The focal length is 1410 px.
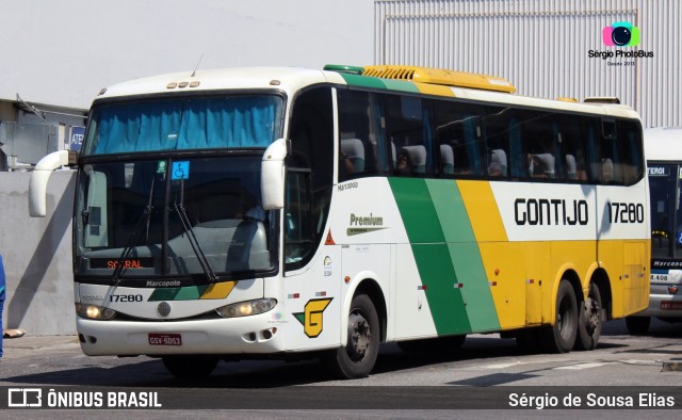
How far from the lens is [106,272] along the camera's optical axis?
14492 millimetres

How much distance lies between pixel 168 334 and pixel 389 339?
9.48 feet

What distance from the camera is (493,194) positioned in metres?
18.2

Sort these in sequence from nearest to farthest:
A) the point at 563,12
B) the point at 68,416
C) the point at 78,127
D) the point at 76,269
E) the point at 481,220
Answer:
the point at 68,416
the point at 76,269
the point at 481,220
the point at 78,127
the point at 563,12

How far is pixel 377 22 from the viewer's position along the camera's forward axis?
38.3 metres

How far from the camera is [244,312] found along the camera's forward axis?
45.7 feet

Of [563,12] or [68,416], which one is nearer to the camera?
[68,416]

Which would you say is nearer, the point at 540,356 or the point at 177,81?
the point at 177,81

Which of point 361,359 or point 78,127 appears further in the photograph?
point 78,127

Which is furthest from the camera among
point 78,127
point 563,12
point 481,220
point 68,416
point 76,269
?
point 563,12

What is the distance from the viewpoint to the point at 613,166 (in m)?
21.2

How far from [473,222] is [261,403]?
558 centimetres

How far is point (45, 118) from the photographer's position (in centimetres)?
2816

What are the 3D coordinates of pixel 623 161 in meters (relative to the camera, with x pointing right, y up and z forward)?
(4.33, 0.74, 21.56)

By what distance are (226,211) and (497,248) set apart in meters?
5.30

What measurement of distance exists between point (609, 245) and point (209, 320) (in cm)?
884

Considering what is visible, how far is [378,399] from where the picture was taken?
1315cm

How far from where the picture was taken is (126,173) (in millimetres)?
14625

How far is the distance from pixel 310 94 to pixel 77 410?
4237 mm

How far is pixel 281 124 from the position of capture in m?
14.2

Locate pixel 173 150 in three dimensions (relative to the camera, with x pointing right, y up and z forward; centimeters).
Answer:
(-172, 61, 1445)

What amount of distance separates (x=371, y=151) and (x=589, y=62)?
23062 mm

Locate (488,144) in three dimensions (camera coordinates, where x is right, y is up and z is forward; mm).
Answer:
(1896, 842, 18094)
